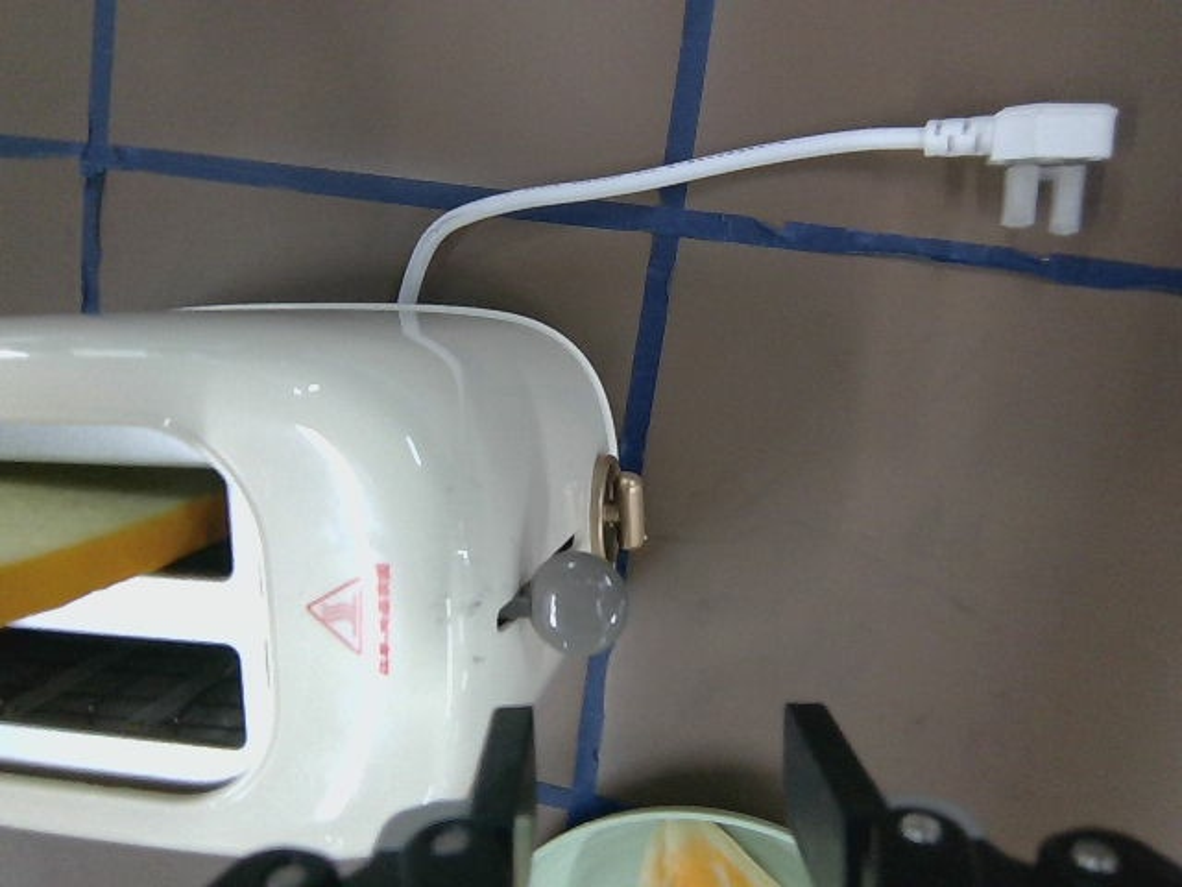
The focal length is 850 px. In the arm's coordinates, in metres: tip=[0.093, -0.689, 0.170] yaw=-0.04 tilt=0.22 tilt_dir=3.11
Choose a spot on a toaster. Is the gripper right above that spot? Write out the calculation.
Toaster: at (370, 444)
Where the gripper would land: (728, 552)
Gap right in the picture ≈ -0.062 m
Gap up in the picture ≈ 0.058 m
Picture right, in the arm's axes = (cos(yaw), sin(yaw)) = (cos(-0.04), sin(-0.04)) = (0.999, -0.040)
Picture up, in the arm's axes = (-sin(yaw), cos(yaw)) = (0.040, 0.999)
Move = gap right * picture right + gap up * picture up = -0.062 * (0.999, -0.040) + 0.058 * (0.040, 0.999) = (-0.060, 0.060) m
Target = tip + move = (0.093, -0.689) + (-0.060, 0.060) = (0.033, -0.629) m
Distance to move = sqrt((-0.060)^2 + 0.060^2) = 0.085 m
Lined up (within 0.02 m)? 0.085 >= 0.02, so no
